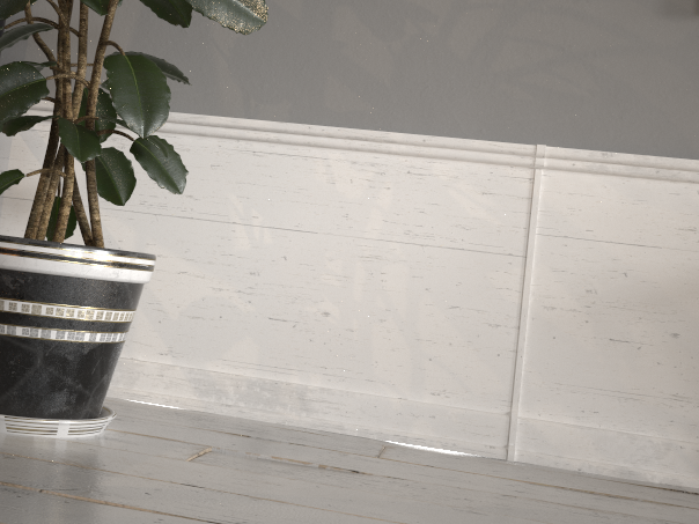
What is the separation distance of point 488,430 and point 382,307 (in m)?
0.31

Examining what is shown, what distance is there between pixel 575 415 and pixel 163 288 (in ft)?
2.77

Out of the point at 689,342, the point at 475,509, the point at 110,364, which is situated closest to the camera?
the point at 475,509

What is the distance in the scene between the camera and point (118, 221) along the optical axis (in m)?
2.13

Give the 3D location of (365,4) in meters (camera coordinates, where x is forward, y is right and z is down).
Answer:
(2.08, 0.03, -0.53)

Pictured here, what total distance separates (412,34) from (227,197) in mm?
504

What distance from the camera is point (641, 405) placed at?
1.99 m

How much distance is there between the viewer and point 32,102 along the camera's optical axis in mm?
1544

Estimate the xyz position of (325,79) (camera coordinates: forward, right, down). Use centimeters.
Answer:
(208, -5, -38)

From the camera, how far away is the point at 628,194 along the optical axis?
6.56 ft

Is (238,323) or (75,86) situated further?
(238,323)

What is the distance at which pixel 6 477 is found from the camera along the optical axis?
1258 mm

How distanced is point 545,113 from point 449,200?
25 centimetres

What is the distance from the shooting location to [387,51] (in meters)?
2.07

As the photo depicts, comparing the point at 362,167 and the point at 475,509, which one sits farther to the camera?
the point at 362,167

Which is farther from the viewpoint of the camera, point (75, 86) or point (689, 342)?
point (689, 342)

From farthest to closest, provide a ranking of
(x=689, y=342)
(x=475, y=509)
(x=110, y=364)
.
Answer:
1. (x=689, y=342)
2. (x=110, y=364)
3. (x=475, y=509)

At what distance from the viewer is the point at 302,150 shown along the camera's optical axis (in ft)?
6.84

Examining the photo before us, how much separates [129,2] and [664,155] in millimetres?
1137

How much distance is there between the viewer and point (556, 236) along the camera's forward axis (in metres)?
2.02

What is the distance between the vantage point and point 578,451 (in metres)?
1.99

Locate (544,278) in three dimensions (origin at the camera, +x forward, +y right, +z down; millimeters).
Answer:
(2015, 371, 29)

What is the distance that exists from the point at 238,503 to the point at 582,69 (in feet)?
3.78
